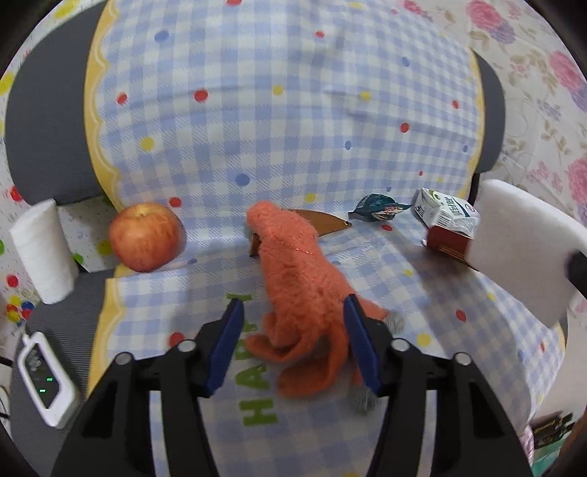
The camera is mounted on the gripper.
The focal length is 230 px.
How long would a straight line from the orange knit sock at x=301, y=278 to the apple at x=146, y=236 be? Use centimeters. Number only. 15.4
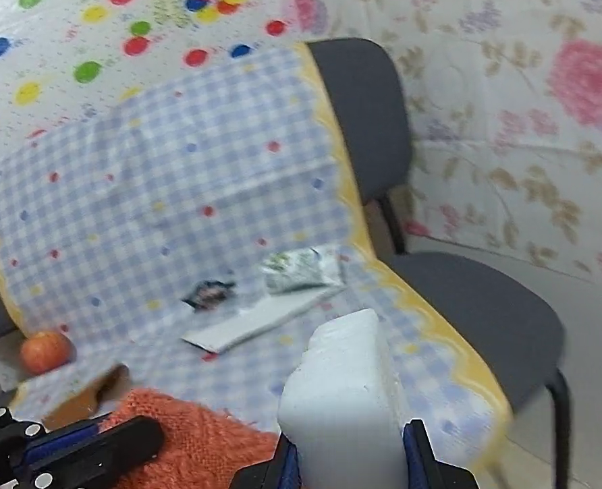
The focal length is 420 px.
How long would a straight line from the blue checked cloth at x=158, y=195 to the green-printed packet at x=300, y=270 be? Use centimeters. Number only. 23.5
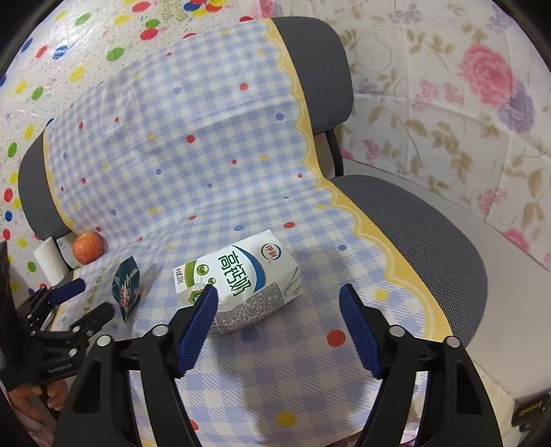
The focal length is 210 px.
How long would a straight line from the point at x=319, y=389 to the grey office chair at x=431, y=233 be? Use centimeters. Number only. 20.5
